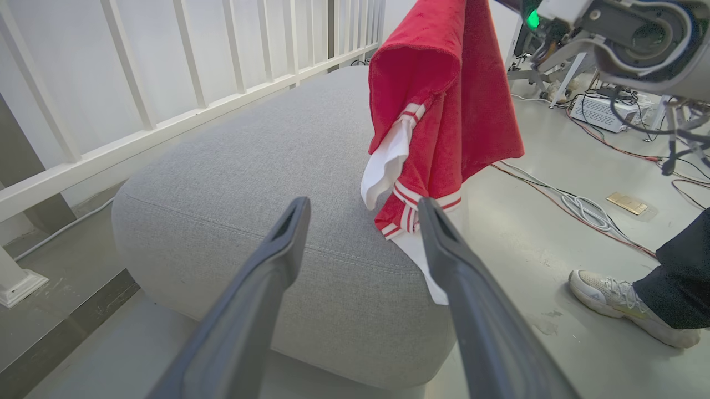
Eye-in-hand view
Assess if pixel [73, 19] is at a larger distance from the camera than pixel [476, 196].
1) Yes
2) No

2

Please report the distance between the lens and pixel [291, 383].
1) 0.31 metres
2) 0.47 metres

2

Find the distance between pixel [175, 223] and the camera.
1) 0.10 metres
2) 0.19 metres
3) 0.36 metres

3

